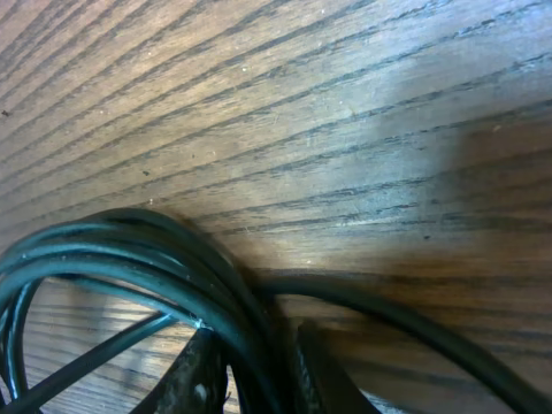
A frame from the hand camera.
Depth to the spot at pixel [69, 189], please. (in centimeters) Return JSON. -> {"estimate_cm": 13.6}
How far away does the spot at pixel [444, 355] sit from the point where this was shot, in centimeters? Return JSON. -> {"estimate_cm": 8.3}
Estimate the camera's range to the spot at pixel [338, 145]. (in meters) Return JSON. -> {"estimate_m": 0.087}
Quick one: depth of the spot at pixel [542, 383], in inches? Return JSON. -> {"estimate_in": 2.9}
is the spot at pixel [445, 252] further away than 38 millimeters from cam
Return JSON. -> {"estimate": true}
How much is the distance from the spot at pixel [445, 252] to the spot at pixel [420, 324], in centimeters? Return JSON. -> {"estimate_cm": 1.8}
